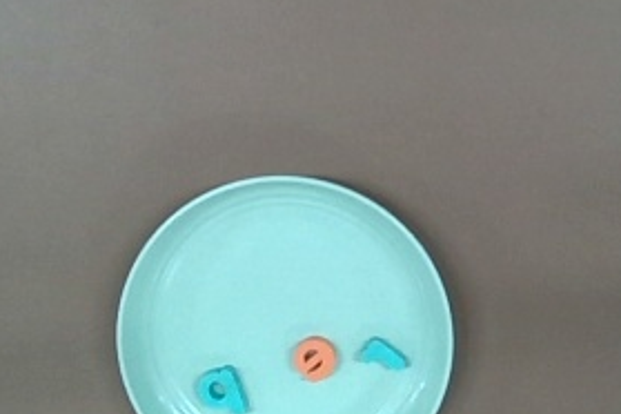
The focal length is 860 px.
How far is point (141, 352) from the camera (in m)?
0.52
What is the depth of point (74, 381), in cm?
53.8
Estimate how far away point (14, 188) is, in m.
0.52
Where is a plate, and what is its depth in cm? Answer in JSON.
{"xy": [286, 319], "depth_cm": 52.3}
